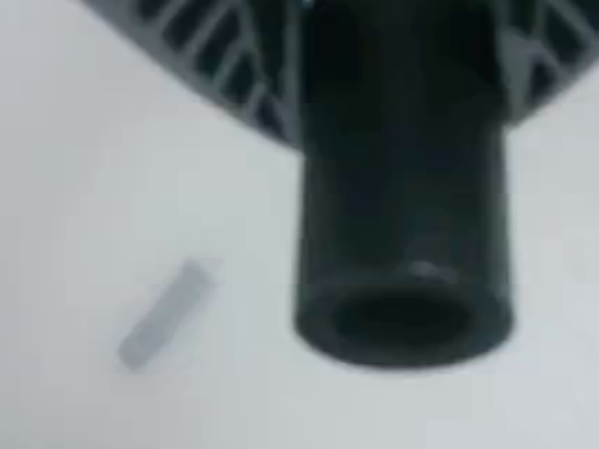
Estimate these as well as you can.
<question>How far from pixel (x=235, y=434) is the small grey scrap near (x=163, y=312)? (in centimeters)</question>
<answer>Approx. 5.9 centimeters.</answer>
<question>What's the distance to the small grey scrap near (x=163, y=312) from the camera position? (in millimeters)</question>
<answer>Approx. 260 millimeters.</answer>
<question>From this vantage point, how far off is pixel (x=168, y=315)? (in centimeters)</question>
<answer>Approx. 26.0 centimeters.</answer>
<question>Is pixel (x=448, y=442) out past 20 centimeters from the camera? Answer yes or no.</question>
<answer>Yes.</answer>
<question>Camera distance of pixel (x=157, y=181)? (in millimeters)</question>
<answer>Approx. 253 millimeters.</answer>
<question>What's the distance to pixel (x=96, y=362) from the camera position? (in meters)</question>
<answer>Approx. 0.260 meters.</answer>
